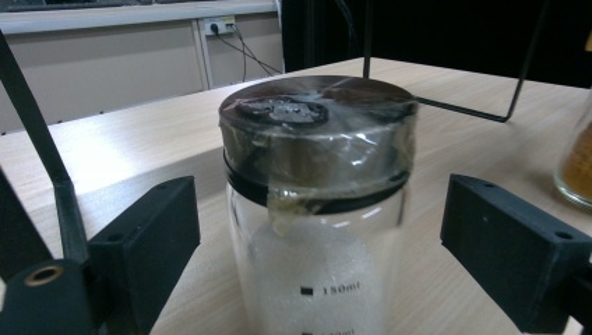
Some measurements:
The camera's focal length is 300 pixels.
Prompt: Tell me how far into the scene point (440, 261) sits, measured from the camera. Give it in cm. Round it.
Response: 21 centimeters

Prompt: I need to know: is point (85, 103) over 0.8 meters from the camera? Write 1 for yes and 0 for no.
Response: 1

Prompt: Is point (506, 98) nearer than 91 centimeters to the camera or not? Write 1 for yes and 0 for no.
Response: 1

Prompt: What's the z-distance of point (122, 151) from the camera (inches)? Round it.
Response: 15 inches

